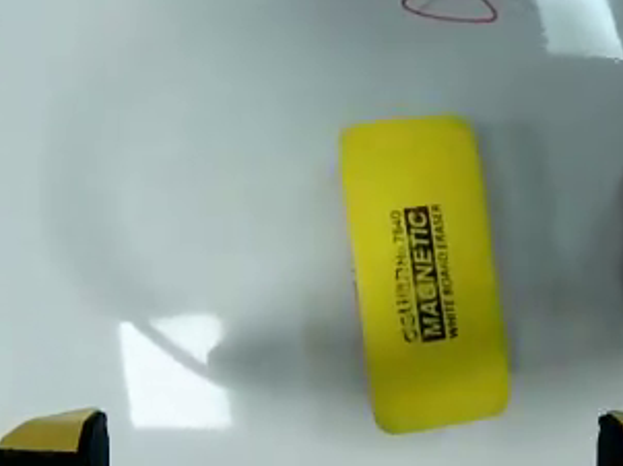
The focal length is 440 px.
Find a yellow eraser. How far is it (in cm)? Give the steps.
Location: (413, 186)
Edges: (404, 120), (445, 423)
Size in pixels = sqrt((445 - 404)^2 + (423 - 120)^2) = 306 px
Actual size: about 10.8 cm
Depth = focal length * actual size / size in pixels = 440 * 10.8 / 306 = 15.5 cm
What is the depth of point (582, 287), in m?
0.169
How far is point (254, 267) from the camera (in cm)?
17.1
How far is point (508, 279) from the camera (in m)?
0.170
